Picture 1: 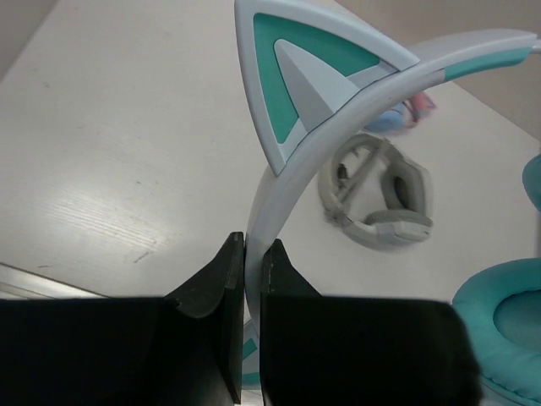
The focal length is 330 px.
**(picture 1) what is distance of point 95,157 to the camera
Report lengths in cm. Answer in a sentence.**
The distance from the camera to point 95,157 is 46.8 centimetres.

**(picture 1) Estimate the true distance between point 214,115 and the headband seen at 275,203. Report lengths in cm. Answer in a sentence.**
The straight-line distance between point 214,115 and the headband seen at 275,203 is 46.6 centimetres.

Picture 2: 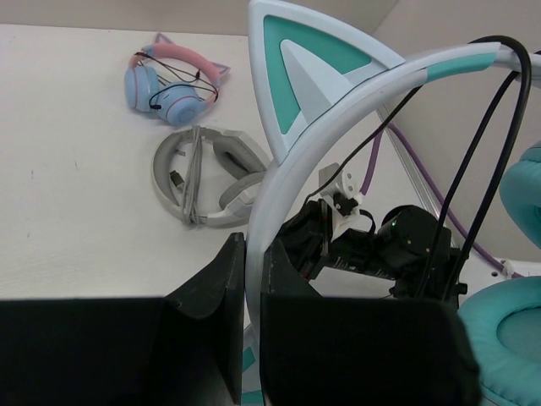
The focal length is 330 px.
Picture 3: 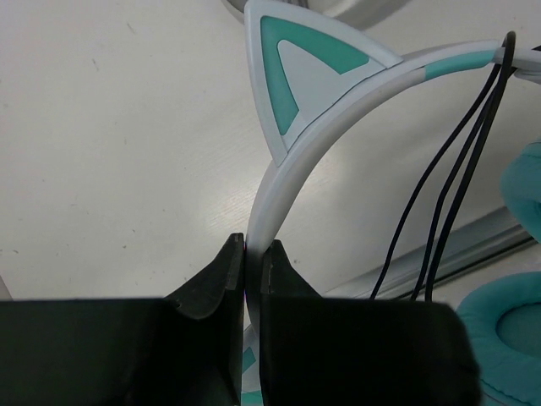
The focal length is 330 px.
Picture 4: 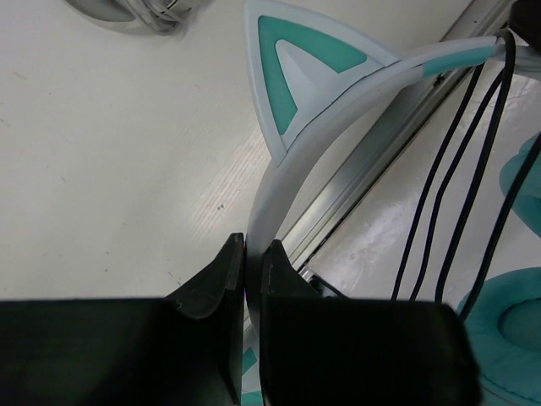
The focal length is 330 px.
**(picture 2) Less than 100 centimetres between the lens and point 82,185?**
yes

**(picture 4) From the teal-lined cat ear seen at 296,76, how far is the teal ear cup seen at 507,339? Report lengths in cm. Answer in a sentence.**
The teal-lined cat ear seen at 296,76 and the teal ear cup seen at 507,339 sit about 16.7 centimetres from each other.

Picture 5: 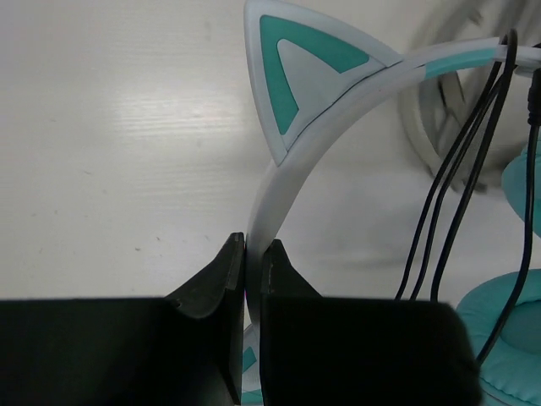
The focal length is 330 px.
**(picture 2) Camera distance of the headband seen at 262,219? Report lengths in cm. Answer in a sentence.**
The headband seen at 262,219 lies at roughly 12.2 centimetres from the camera.

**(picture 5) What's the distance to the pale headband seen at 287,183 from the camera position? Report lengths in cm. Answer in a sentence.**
The distance between the lens and the pale headband seen at 287,183 is 11.7 centimetres.

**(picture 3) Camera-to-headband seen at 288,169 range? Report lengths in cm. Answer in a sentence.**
Seen from the camera, the headband seen at 288,169 lies at a depth of 11.5 centimetres.

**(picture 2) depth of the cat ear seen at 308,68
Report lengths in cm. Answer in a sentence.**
The depth of the cat ear seen at 308,68 is 10.7 centimetres.

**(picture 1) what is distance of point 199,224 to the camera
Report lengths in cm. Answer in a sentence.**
The picture puts point 199,224 at a depth of 50.6 centimetres.

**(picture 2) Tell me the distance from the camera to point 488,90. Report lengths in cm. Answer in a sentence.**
Point 488,90 is at a depth of 73.1 centimetres.

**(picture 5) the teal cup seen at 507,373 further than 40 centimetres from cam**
no

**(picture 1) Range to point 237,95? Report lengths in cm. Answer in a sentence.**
The camera's distance to point 237,95 comes out to 57.1 centimetres.

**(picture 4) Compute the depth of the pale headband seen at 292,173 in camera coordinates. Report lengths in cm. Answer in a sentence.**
Along the camera's viewing axis, the pale headband seen at 292,173 is 11.7 centimetres out.

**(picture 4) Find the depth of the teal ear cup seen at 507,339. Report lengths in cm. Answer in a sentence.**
The distance from the camera to the teal ear cup seen at 507,339 is 16.6 centimetres.

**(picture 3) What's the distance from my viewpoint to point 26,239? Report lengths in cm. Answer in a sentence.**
The picture puts point 26,239 at a depth of 45.8 centimetres.

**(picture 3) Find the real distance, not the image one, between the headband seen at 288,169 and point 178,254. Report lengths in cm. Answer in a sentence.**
The vector from the headband seen at 288,169 to point 178,254 has a length of 31.8 centimetres.

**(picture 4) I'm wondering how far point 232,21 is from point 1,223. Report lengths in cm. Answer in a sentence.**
The estimated distance from point 232,21 to point 1,223 is 41.1 centimetres.

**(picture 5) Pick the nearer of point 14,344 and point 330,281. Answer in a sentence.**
Comparing how far point 14,344 and point 330,281 are from the camera, the nearer is point 14,344.

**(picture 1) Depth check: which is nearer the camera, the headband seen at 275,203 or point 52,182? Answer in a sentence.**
Comparing the headband seen at 275,203 and point 52,182, the smaller distance from the camera belongs to the headband seen at 275,203.

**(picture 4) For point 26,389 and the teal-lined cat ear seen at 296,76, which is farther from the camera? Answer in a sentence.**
Of point 26,389 and the teal-lined cat ear seen at 296,76, the camera is farther from the teal-lined cat ear seen at 296,76.

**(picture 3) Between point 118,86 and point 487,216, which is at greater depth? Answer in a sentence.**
Given point 118,86 and point 487,216, the farther one from the lens is point 118,86.

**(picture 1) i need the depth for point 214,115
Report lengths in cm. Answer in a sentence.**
The camera sees point 214,115 at a depth of 54.8 centimetres.

